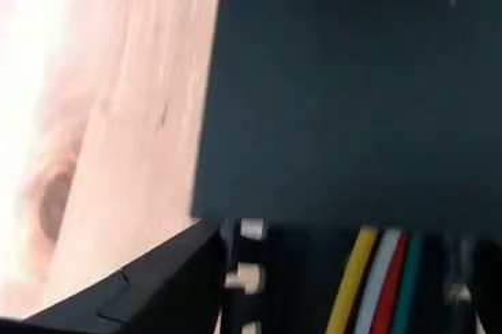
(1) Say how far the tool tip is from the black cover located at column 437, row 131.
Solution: 4.2 centimeters
